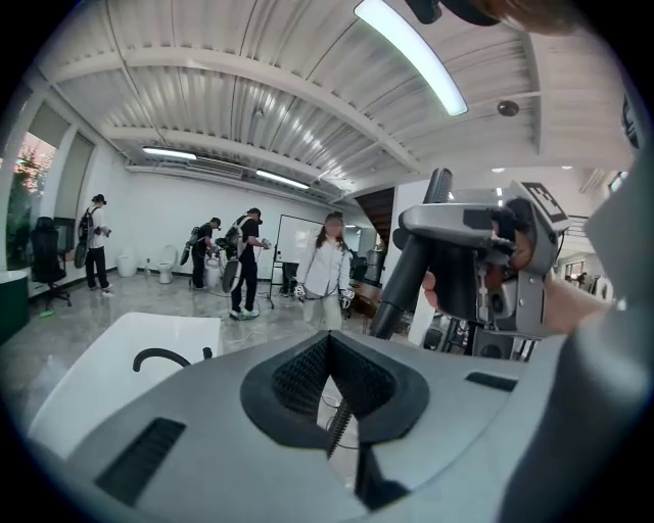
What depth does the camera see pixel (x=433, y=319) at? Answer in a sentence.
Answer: The depth is 2.09 m.
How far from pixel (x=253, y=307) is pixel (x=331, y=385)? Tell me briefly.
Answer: ~1.90 m
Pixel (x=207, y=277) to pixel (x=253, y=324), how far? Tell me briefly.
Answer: Around 1.84 m, point to point.
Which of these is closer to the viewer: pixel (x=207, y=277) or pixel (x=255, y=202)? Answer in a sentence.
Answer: Pixel (x=207, y=277) is nearer.
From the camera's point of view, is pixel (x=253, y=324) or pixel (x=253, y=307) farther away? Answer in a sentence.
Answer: Pixel (x=253, y=307) is further.
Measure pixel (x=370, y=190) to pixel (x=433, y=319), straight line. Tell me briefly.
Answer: roughly 2.84 m
